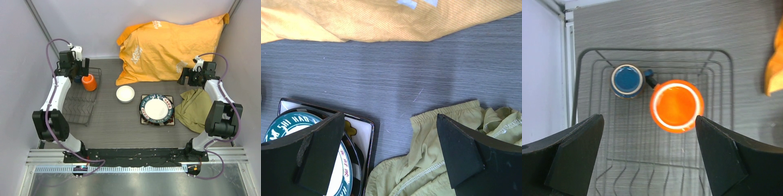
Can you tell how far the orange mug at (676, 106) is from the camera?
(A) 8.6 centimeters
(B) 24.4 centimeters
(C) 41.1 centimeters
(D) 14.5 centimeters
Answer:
(B) 24.4 centimeters
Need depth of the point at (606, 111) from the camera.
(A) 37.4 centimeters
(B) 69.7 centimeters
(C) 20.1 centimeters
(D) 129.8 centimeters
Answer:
(A) 37.4 centimeters
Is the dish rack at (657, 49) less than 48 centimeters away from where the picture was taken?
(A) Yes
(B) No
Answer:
(A) Yes
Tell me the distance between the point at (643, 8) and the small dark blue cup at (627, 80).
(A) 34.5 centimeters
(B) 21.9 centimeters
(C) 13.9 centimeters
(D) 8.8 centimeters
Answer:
(B) 21.9 centimeters
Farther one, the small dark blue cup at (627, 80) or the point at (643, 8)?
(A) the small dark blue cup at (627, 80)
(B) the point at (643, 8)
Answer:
(B) the point at (643, 8)
